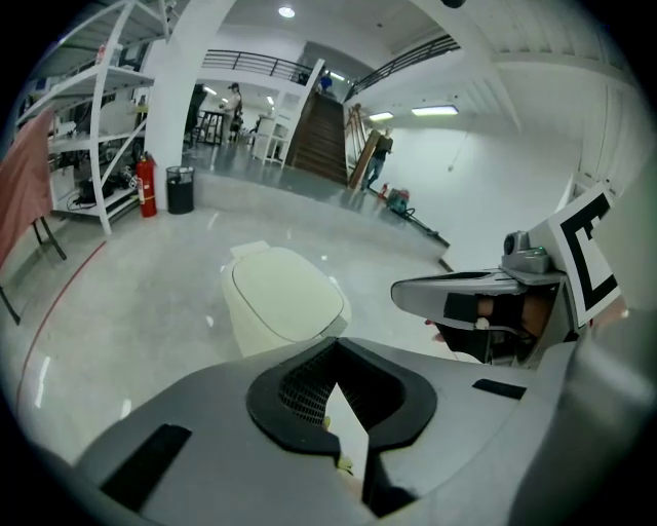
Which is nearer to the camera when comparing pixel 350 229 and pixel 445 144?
pixel 350 229

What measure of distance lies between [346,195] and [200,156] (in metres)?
1.955

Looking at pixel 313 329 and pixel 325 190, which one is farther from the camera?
pixel 325 190

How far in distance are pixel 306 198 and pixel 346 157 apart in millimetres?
2960

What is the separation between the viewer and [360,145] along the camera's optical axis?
10.214 feet

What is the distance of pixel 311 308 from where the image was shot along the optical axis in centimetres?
29.7

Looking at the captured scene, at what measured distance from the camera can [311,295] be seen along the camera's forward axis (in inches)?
12.72

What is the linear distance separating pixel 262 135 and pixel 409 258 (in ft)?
9.046

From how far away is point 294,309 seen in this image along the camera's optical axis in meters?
0.280

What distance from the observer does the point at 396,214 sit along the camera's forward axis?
262.1cm

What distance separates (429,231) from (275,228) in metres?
2.640

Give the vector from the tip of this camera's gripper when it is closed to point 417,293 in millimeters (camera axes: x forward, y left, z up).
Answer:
(13, -66, 27)

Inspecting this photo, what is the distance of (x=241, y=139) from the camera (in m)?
4.156

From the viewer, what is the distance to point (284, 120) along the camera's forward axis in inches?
64.53

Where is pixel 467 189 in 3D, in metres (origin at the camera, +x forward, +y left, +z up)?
(1.960, -2.276, 1.218)

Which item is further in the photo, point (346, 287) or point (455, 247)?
point (455, 247)

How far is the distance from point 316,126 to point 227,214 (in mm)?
3801

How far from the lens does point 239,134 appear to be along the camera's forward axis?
13.440ft

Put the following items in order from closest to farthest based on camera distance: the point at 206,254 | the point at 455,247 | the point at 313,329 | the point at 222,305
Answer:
the point at 313,329 → the point at 222,305 → the point at 206,254 → the point at 455,247

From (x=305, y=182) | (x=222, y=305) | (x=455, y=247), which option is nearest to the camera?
(x=222, y=305)

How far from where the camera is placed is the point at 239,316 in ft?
0.828

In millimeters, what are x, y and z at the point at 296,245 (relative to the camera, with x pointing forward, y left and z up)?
(1173, 271, 133)

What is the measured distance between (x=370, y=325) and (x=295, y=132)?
309.6cm

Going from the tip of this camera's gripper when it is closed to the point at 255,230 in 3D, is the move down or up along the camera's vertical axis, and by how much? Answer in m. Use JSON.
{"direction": "up", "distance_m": 0.297}

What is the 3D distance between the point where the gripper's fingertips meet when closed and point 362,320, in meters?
0.806

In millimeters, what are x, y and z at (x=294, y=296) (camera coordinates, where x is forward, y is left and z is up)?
(304, 75, -69)

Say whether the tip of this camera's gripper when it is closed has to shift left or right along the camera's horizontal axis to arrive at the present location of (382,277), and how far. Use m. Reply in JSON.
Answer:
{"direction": "right", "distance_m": 0.430}
